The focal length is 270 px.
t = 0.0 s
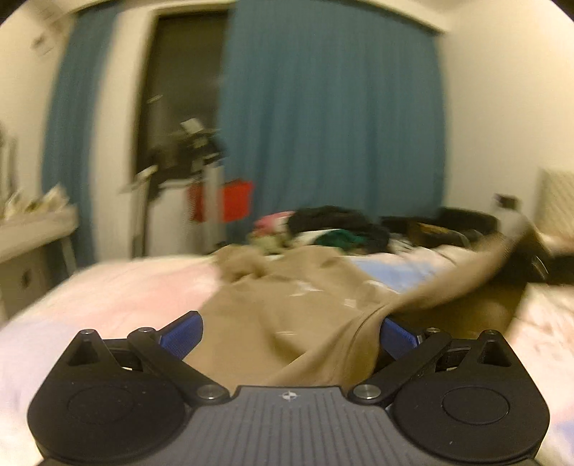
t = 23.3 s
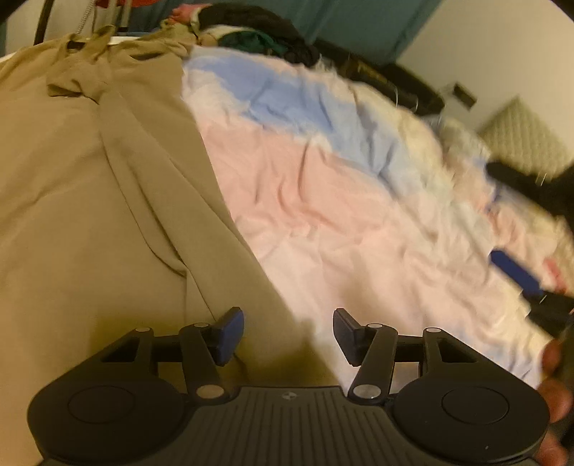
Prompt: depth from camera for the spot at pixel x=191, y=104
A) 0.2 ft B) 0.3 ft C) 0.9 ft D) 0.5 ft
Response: C

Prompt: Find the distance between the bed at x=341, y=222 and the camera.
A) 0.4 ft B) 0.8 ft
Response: B

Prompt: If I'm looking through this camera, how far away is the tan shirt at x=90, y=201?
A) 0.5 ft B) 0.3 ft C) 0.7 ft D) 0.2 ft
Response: A

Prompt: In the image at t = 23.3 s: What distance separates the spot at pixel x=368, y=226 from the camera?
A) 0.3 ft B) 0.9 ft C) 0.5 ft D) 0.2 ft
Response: B

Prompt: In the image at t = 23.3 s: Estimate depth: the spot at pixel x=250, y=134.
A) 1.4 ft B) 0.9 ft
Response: B

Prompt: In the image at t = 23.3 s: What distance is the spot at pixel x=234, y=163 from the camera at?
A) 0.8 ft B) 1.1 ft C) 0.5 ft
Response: A

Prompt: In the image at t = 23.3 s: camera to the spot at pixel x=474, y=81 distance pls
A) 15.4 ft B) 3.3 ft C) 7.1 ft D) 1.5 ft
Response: B

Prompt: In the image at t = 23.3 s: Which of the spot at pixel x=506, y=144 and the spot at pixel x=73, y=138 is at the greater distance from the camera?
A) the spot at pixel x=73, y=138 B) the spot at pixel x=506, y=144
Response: B

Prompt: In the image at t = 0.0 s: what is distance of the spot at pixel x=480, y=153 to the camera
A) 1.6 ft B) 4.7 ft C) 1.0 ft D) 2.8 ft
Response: B

